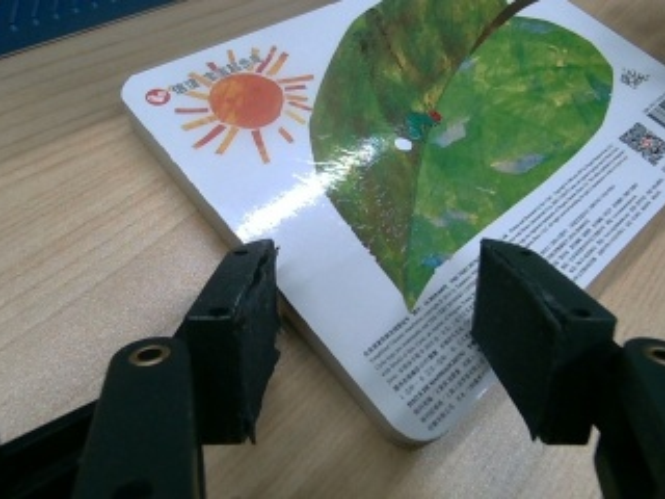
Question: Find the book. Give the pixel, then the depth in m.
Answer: (x=433, y=177), 0.135m

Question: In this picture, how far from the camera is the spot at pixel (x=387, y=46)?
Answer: Approximately 0.161m.

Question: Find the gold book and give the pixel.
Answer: No gold book in view, so I can't say.

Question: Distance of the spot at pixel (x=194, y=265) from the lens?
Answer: Around 0.118m.

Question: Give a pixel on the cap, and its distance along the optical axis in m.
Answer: I can't see the cap here.

